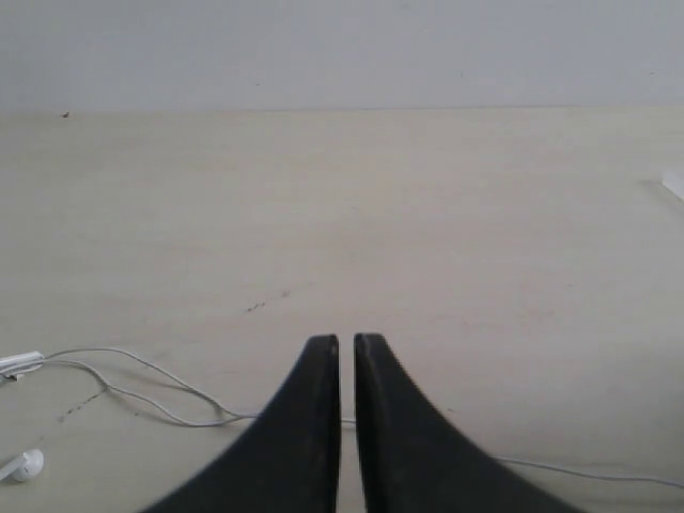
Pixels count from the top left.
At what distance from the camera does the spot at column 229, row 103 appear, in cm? 66 cm
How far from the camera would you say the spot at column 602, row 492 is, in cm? 28 cm
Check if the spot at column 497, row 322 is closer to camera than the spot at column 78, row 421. No
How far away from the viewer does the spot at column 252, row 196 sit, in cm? 51 cm
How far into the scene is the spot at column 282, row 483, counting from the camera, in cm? 6 cm
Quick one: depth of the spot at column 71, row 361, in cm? 34 cm
